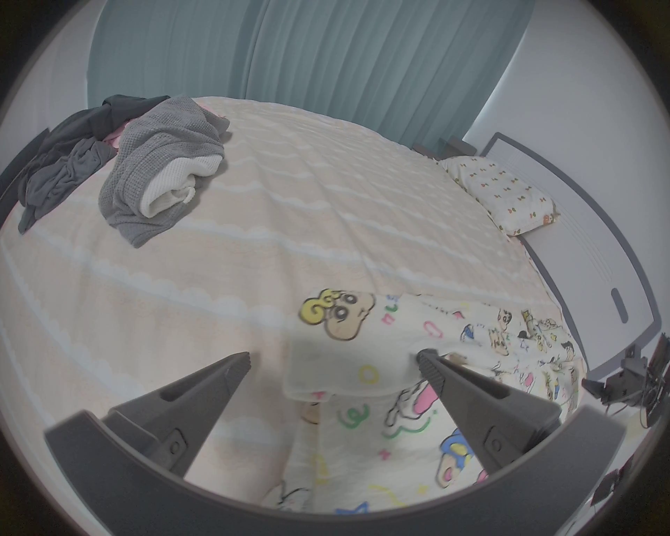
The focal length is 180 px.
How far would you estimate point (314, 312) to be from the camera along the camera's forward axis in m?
0.123

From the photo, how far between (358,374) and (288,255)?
4.47 inches

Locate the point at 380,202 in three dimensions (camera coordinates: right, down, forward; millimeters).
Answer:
(79, -112, 291)

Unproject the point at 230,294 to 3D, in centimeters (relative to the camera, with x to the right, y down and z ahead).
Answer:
(-7.8, 2.0, 12.5)

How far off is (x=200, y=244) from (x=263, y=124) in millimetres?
476

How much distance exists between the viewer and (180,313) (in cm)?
10.3

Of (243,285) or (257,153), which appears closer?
(243,285)

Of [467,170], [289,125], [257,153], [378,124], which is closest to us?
[257,153]

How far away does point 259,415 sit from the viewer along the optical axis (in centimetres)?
8.5

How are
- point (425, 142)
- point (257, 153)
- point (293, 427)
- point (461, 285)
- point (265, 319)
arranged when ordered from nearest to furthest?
point (293, 427) < point (265, 319) < point (461, 285) < point (257, 153) < point (425, 142)

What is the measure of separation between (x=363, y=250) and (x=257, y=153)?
0.880 ft

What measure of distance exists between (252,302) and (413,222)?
273 millimetres

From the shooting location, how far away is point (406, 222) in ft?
0.914

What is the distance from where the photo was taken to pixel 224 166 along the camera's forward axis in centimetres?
22.6

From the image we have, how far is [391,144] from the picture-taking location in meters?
0.799

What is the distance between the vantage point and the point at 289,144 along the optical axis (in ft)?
1.134

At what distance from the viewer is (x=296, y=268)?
158 mm

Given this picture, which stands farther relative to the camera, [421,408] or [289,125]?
[289,125]

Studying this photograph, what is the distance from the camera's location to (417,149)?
121.7 cm

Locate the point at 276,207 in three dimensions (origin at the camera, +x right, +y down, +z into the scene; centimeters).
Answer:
(-6.6, -7.1, 19.9)

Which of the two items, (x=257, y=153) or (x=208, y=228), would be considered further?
(x=257, y=153)

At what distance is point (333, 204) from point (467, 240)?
0.313 m

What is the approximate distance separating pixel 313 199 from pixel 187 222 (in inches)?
6.03
